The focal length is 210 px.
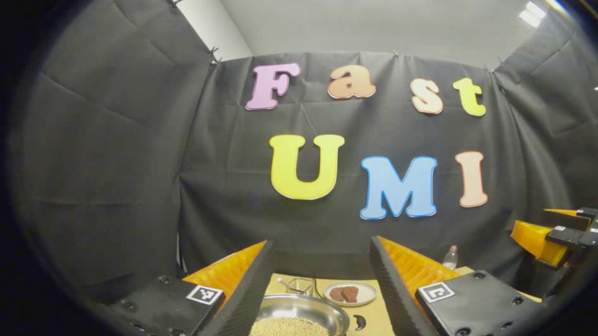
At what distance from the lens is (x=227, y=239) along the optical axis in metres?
0.84

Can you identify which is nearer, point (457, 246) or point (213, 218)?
point (457, 246)

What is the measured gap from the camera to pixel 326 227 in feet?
2.47

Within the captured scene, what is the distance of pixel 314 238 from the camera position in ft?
2.49

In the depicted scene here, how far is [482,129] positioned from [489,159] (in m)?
0.15

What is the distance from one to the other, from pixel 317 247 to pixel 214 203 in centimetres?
50.4

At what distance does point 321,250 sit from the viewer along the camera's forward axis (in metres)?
0.75

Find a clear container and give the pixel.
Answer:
(298, 285)

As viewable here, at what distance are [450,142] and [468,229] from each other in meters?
0.41

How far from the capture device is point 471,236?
521mm

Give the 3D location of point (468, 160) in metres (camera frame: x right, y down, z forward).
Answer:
(0.665, -0.019, 0.594)

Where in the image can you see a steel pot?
(299, 320)

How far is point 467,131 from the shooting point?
61.4 cm

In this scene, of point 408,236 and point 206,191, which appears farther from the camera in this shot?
point 206,191

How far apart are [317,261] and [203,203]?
1.947 feet

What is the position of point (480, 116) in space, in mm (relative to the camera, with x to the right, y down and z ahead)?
(790, -244, 591)

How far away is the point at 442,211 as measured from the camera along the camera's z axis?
0.61 metres

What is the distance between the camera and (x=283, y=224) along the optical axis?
0.79m

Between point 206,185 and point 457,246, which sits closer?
point 457,246
